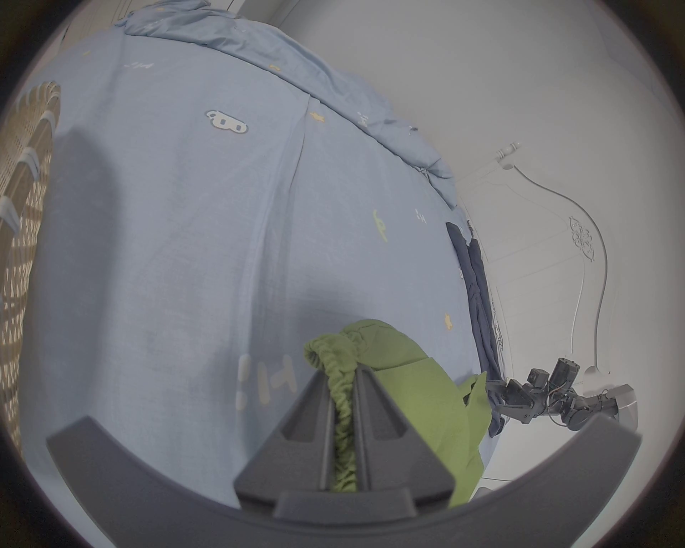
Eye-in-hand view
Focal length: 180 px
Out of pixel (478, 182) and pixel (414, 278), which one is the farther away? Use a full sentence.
Of pixel (478, 182) and pixel (414, 278), the one farther from the camera is pixel (478, 182).
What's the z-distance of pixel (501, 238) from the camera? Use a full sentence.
From where the picture was taken, pixel (501, 238) is about 77.3cm away.
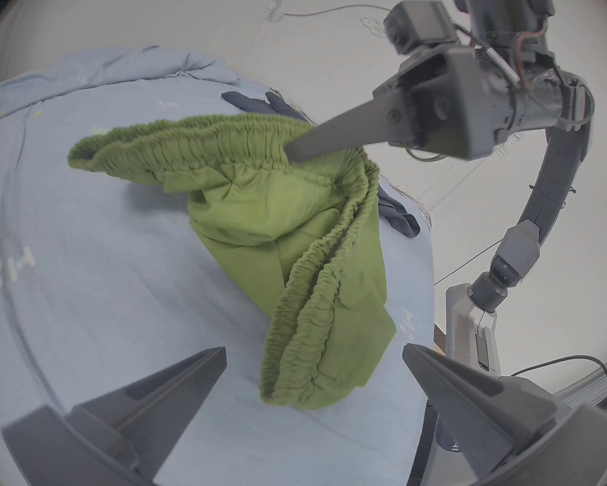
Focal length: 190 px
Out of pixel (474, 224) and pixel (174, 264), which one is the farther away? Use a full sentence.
Of pixel (474, 224) and pixel (174, 264), the one farther from the camera is pixel (474, 224).
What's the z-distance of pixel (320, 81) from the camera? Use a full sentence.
From where the picture was taken, pixel (320, 81) is about 76.5cm away.
